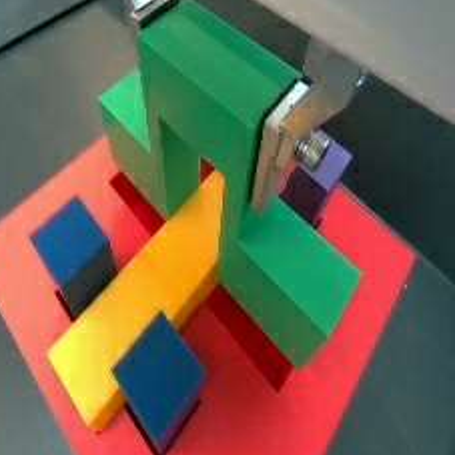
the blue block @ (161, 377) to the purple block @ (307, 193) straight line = 12.2cm
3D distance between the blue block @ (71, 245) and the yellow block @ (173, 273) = 5.8cm
